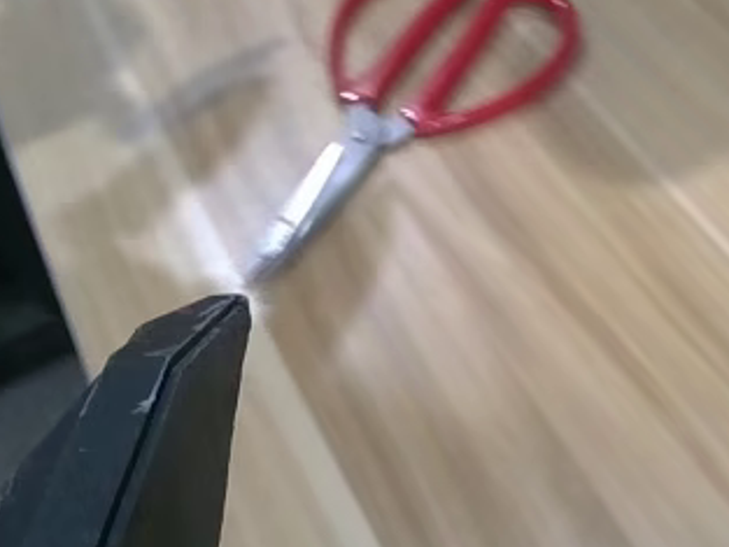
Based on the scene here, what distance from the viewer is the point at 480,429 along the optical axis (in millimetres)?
257

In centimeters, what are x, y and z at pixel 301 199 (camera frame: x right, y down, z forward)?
(-2.0, -2.5, 30.9)

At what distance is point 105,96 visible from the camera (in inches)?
14.00

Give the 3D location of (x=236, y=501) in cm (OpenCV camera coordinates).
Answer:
(-3.4, 6.1, 25.4)

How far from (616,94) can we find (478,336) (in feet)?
0.374

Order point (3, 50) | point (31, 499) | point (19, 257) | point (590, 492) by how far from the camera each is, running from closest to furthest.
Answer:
point (31, 499) < point (590, 492) < point (3, 50) < point (19, 257)

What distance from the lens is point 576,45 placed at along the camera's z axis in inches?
13.31

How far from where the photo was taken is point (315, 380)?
273mm

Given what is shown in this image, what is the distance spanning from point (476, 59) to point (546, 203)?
74mm

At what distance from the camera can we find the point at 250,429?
0.266 meters

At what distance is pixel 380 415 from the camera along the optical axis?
264 mm

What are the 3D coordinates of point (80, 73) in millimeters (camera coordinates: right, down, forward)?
(-108, -77, 365)

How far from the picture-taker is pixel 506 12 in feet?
1.180

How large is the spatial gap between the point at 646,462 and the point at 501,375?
1.85 inches

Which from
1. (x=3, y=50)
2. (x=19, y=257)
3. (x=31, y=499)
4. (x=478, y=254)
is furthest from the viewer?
(x=19, y=257)

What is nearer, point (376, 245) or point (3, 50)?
point (376, 245)

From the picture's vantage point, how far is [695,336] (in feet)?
0.867

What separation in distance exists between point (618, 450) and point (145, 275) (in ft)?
0.513

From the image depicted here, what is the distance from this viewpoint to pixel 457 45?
344 millimetres

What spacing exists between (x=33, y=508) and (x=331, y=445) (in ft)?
0.584

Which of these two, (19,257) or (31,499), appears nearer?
(31,499)

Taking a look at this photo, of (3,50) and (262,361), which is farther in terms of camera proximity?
(3,50)
